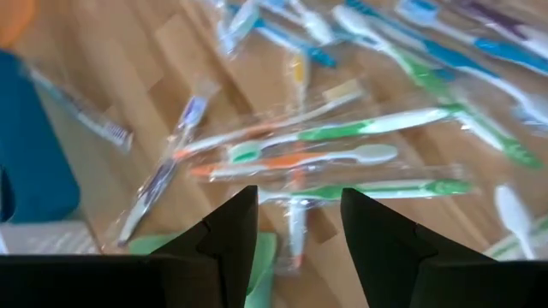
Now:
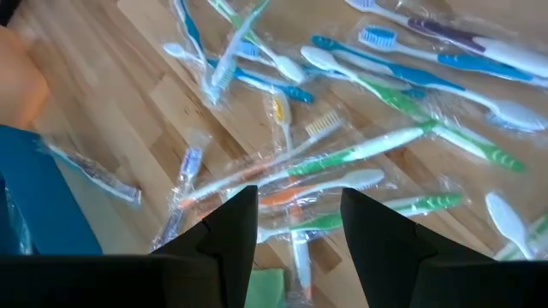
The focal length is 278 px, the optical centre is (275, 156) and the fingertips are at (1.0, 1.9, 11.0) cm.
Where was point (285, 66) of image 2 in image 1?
[313, 24]
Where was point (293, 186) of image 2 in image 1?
[300, 152]
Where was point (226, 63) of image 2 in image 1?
[248, 11]
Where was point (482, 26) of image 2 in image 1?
[530, 14]
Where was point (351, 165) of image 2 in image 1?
[364, 138]
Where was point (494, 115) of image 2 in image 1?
[521, 109]
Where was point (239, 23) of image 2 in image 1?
out of view
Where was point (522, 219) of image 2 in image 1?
[528, 214]
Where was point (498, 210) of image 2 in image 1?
[506, 203]
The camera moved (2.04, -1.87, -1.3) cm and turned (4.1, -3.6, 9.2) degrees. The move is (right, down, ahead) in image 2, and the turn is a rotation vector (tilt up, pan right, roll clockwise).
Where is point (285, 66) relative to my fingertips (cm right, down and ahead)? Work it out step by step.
In image 1: (313, 24)
Lens distortion: small
Corrected for the turn = (313, 24) rotated by (-4.1, 3.6, -9.2) degrees = (310, 41)
Shift in x = 310 − 285 = 25 px
Pixels from centre = 310 − 275 = 35 px
Depth = (focal length × move right − pixels from centre × move ahead) / shift = (278 × 2.04 − 35 × (-1.3)) / 25 = (567.12 − (-45.5)) / 25 = 612.62 / 25 = 24.5 cm
Right of the camera = (x − centre x) × depth / focal length = (285 − 275) × 24.5 / 278 = 0.9 cm
Down from the camera = (y − centre y) × depth / focal length = (66 − 156) × 24.5 / 278 = -7.9 cm
From the fingertips = (right, down, depth) − fingertips = (0.9, -7.9, 24.5) − (1.0, 1.9, 11.0) = (-0.1, -9.8, 13.5) cm
If I closed now, would that point be between the fingertips? no
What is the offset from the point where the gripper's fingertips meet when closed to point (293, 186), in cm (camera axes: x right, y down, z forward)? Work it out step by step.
In image 1: (300, 152)
Lens distortion: small
Corrected for the turn = (300, 152) rotated by (-4.1, 3.6, -9.2) degrees = (318, 166)
Shift in x = 318 − 293 = 25 px
Pixels from centre = 318 − 275 = 43 px
Depth = (focal length × move right − pixels from centre × move ahead) / shift = (278 × 2.04 − 43 × (-1.3)) / 25 = (567.12 − (-55.9)) / 25 = 623.02 / 25 = 24.9 cm
Right of the camera = (x − centre x) × depth / focal length = (293 − 275) × 24.9 / 278 = 1.6 cm
Down from the camera = (y − centre y) × depth / focal length = (186 − 156) × 24.9 / 278 = 2.7 cm
From the fingertips = (right, down, depth) − fingertips = (1.6, 2.7, 24.9) − (1.0, 1.9, 11.0) = (0.6, 0.8, 13.9) cm
If I closed now, would that point be between the fingertips? no
